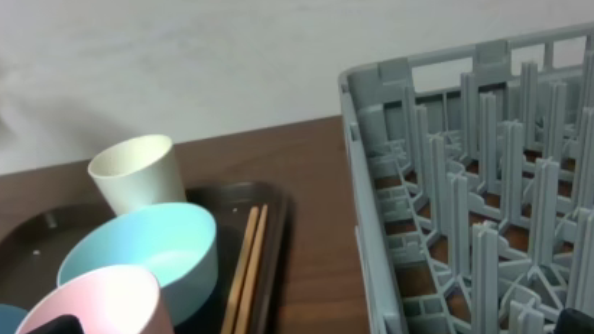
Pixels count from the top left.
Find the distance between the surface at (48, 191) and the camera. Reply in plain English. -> From the viewpoint of this photo, the surface at (48, 191) is 0.596 m away.
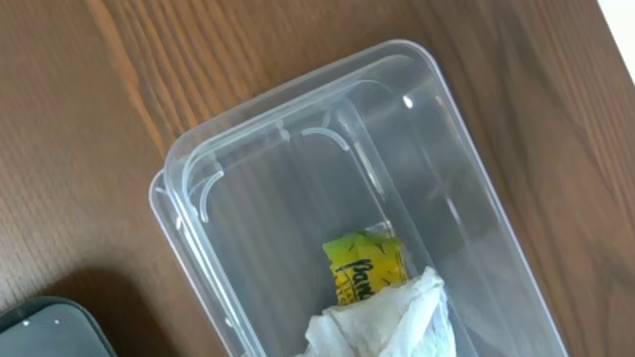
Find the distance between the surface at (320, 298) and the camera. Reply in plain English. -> From the viewpoint of this photo, the surface at (320, 298) is 0.326 m away.
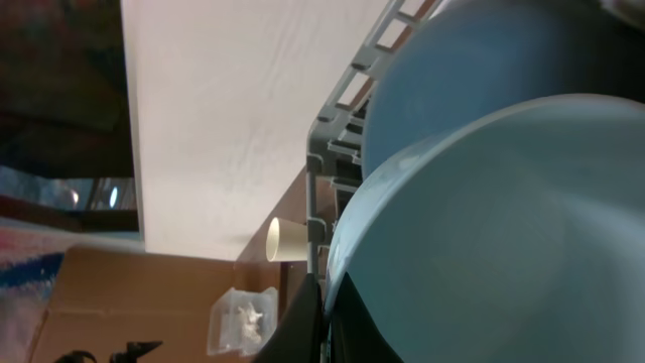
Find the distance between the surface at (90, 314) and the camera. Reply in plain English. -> From the viewpoint of this photo, the surface at (90, 314) is 1.117 m away.
